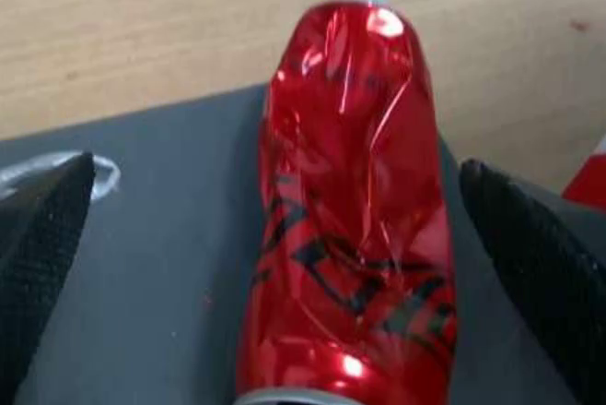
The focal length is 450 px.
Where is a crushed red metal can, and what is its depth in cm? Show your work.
Pixel: (352, 220)
Opposite edges: (343, 394), (379, 3)
Apparent size = √((379 - 343)² + (394 - 3)²) = 393 px
Physical size ≈ 12.1 cm
Distance = focal length · physical size / apparent size = 450 · 12.1 / 393 = 13.9 cm
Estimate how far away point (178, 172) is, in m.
0.205
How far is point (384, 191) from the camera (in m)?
0.154
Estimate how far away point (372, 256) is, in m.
0.143
